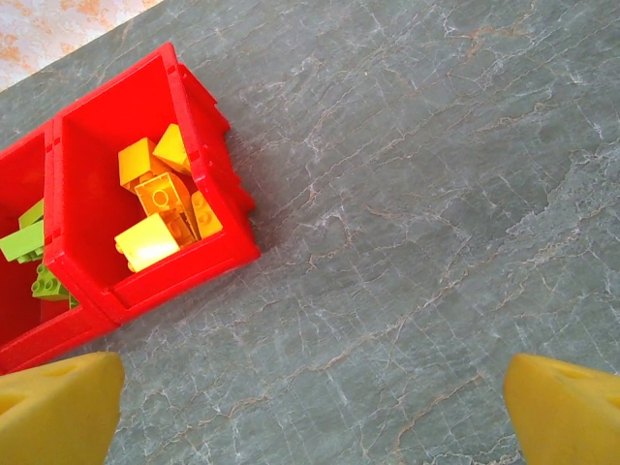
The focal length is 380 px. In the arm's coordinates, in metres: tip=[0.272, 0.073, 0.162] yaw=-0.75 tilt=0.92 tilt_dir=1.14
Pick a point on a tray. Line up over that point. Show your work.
Tray: pixel (195, 263)
Where the gripper would land: (412, 381)
Offset right in the picture ≈ -0.130 m
Offset up in the picture ≈ 0.075 m
Picture right, in the arm's axes = (cos(yaw), sin(yaw)) = (cos(-0.75), sin(-0.75)) = (0.732, -0.682)
Picture up, in the arm's axes = (-sin(yaw), cos(yaw)) = (0.682, 0.732)
Move = offset right × picture right + offset up × picture up = -0.130 × (0.732, -0.682) + 0.075 × (0.682, 0.732) = (-0.044, 0.144) m
Target = tip + move = (0.272, 0.073) + (-0.044, 0.144) = (0.228, 0.217) m
Length of the move = √((-0.044)² + 0.144²) = 0.151 m
Lined up before moving (within 0.02 m)? 0.151 ≥ 0.02, so no
